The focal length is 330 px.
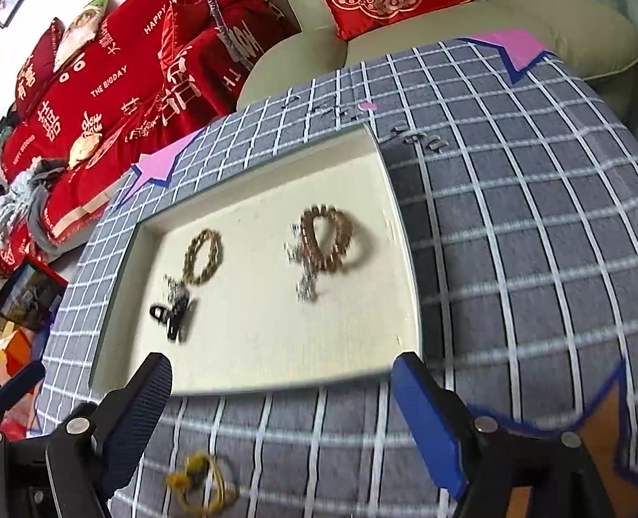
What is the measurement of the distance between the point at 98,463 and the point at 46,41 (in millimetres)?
2311

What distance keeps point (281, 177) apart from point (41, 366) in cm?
28.1

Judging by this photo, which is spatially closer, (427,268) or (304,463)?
(304,463)

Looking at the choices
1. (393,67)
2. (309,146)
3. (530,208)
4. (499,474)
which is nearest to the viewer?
(499,474)

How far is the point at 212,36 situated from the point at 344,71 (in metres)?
0.666

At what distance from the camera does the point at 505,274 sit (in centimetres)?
18.8

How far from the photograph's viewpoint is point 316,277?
0.803 ft

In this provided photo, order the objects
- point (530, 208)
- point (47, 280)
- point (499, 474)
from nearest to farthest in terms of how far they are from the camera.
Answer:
point (499, 474)
point (530, 208)
point (47, 280)

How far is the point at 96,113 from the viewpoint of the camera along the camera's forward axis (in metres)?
1.427

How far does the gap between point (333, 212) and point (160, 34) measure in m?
1.527

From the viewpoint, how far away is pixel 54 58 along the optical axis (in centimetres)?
117.4

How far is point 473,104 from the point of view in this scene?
0.282m

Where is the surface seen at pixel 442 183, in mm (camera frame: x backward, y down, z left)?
(-246, -60, -99)

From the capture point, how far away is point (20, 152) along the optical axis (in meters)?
1.661

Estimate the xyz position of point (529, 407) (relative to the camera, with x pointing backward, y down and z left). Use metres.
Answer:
(-0.141, 0.078, -0.117)

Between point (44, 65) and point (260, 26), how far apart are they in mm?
1364

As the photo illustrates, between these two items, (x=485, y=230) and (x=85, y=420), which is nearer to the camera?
(x=85, y=420)

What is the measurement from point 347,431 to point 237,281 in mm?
155

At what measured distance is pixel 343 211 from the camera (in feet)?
0.888

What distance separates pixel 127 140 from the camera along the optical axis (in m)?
1.026

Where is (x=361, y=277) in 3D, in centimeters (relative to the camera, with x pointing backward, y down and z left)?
(-23.0, 1.2, -3.0)

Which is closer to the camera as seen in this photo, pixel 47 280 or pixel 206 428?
pixel 206 428

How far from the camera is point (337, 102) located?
0.375m
